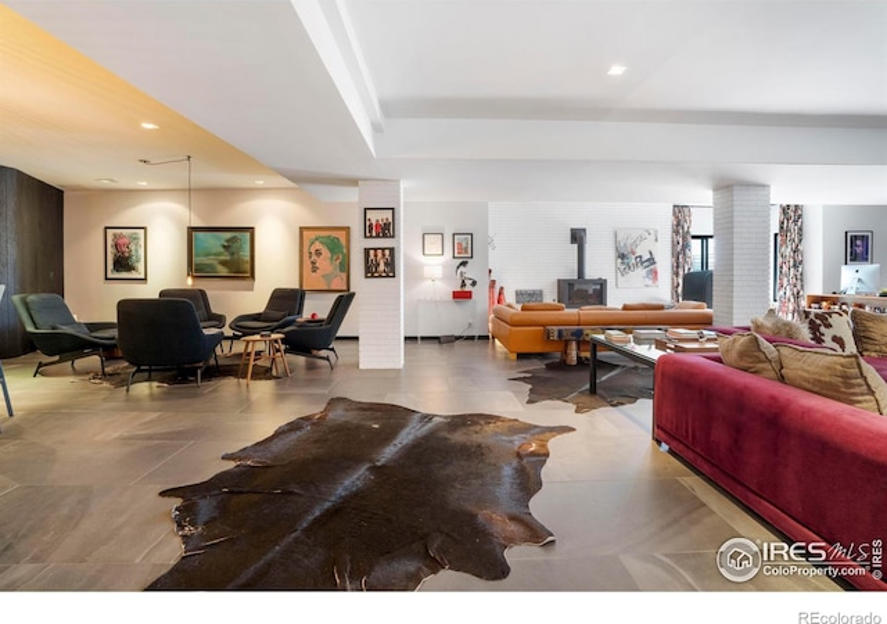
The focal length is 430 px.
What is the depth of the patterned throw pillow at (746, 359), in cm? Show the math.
Opposite edges: (718, 342), (780, 361)
Real size: about 35.3 cm
Apparent size = sqrt((780 - 718)^2 + (361 - 342)^2) = 65 px
Distance = focal length * real size / apparent size = 430 * 35.3 / 65 = 233.5 cm
